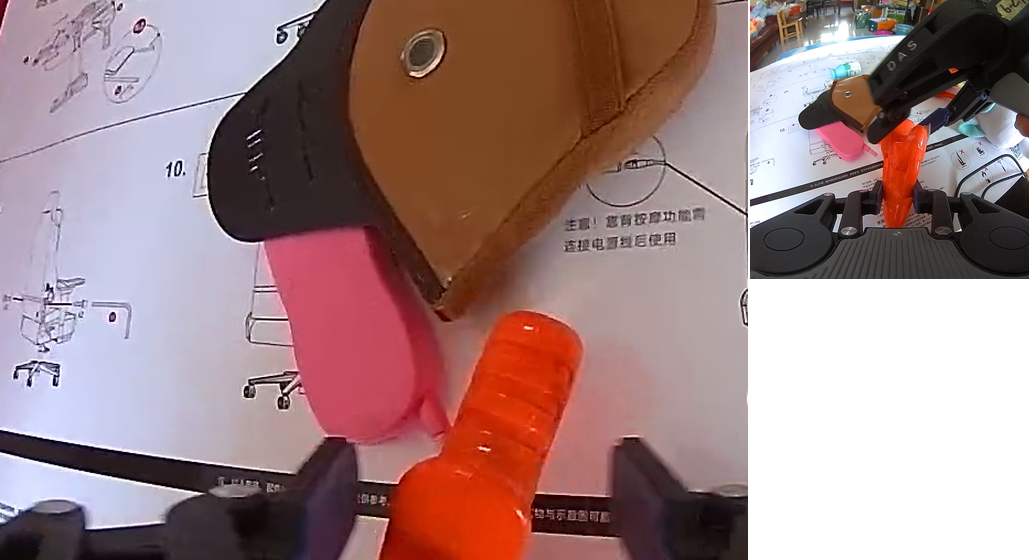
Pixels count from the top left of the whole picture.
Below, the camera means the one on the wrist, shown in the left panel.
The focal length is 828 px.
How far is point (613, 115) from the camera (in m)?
0.180
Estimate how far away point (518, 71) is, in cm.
19.6
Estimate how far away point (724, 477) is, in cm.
17.8
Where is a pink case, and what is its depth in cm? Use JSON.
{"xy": [355, 340], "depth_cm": 21.0}
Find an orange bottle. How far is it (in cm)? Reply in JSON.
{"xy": [482, 466], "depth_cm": 12.4}
